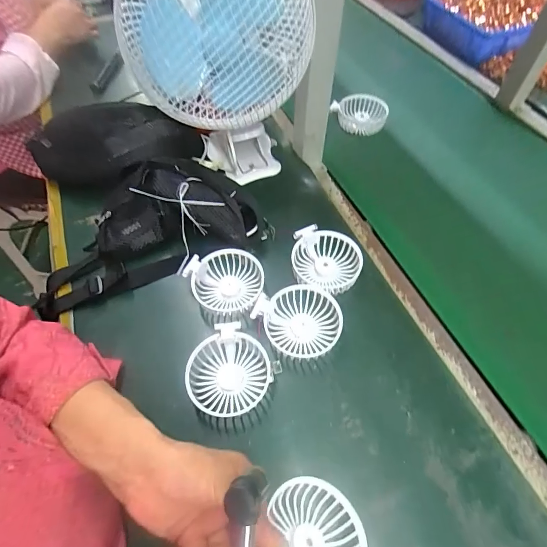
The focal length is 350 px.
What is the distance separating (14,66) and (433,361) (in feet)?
2.811

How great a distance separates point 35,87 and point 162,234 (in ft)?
1.514

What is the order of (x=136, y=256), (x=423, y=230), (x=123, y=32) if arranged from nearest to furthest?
(x=123, y=32) → (x=136, y=256) → (x=423, y=230)

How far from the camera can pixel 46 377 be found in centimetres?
31.2

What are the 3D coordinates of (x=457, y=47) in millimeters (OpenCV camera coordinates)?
(418, -515, 793)

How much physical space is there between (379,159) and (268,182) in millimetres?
224

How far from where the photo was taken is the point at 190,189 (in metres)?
0.449

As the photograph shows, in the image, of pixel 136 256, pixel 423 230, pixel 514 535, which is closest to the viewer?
pixel 514 535

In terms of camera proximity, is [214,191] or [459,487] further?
[214,191]

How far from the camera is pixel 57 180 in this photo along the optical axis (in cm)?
55.9

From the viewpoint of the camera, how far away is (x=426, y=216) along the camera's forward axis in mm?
593

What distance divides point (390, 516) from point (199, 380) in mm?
231

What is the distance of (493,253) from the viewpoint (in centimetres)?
51.5

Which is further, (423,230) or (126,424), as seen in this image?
(423,230)

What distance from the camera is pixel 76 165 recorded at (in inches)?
21.89

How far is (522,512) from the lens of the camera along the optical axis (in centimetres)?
32.1

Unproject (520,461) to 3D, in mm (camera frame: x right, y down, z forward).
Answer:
(245, 187, 346)

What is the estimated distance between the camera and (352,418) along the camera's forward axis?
0.372 metres

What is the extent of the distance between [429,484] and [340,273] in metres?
0.244

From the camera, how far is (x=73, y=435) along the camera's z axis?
296mm

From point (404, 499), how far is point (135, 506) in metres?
0.242

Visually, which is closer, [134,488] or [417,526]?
[134,488]

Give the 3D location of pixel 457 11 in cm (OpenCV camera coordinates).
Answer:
(41.5, -59.1, 78.5)
